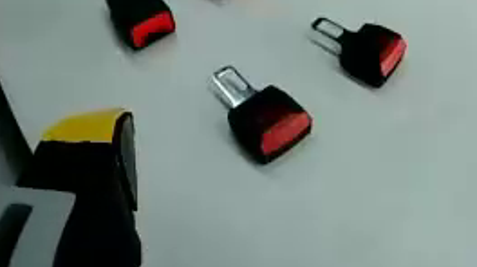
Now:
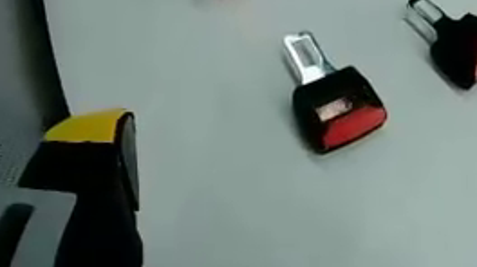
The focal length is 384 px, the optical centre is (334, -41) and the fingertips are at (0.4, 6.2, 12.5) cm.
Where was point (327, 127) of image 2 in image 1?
[263, 139]
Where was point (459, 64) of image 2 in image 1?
[367, 67]
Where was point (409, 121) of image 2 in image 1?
[332, 123]
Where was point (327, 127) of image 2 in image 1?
[263, 139]
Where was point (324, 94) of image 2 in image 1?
[254, 113]
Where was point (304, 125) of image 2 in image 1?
[243, 141]
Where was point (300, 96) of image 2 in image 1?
[234, 118]
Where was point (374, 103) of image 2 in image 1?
[300, 113]
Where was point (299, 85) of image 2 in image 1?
[230, 110]
